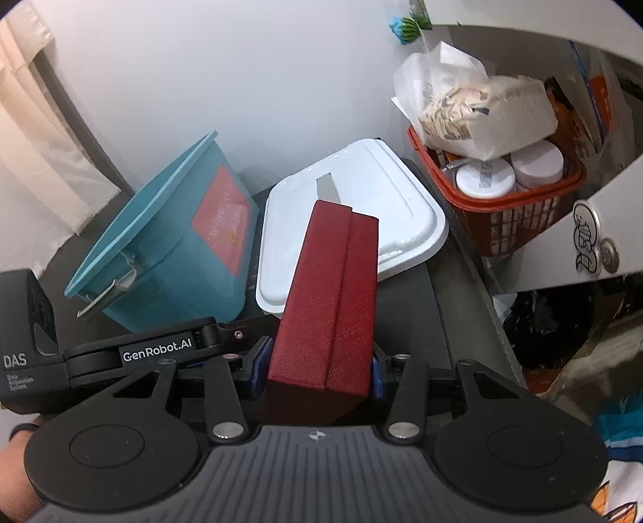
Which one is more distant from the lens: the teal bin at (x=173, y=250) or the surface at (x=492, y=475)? The farther one is the teal bin at (x=173, y=250).
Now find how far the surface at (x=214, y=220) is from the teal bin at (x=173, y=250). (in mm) 80 mm
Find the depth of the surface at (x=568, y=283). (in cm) About 13.7 cm from the camera.
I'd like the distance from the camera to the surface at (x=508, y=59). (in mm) Depth: 249 mm.
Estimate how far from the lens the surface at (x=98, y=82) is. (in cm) About 36.0 cm from the camera.
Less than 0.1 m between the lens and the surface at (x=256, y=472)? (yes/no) Yes
